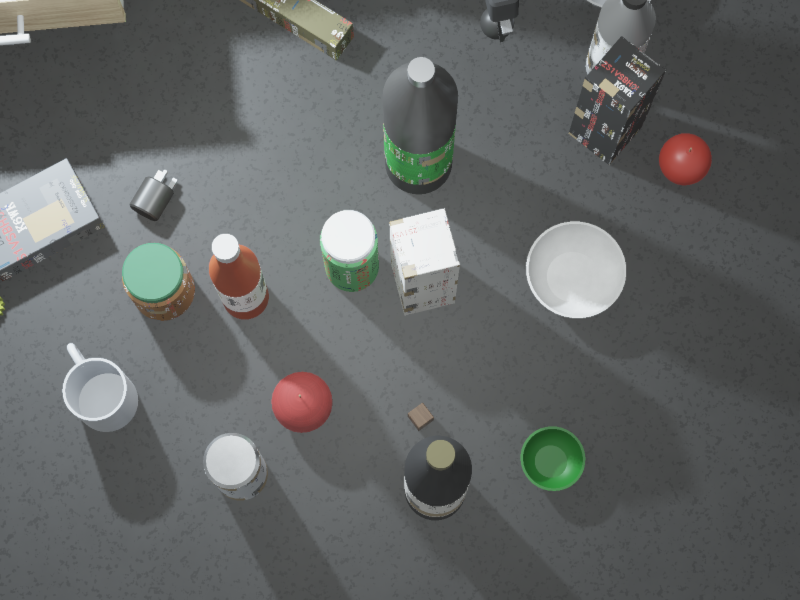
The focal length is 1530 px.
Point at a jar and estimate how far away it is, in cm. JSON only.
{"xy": [158, 281], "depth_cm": 186.7}
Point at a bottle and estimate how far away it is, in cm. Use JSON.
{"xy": [238, 278], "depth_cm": 180.1}
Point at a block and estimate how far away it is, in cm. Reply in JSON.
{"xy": [420, 416], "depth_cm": 190.1}
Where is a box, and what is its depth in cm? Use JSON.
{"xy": [424, 261], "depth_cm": 178.2}
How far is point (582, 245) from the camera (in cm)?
196.7
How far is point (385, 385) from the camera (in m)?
1.935
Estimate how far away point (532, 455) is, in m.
1.906
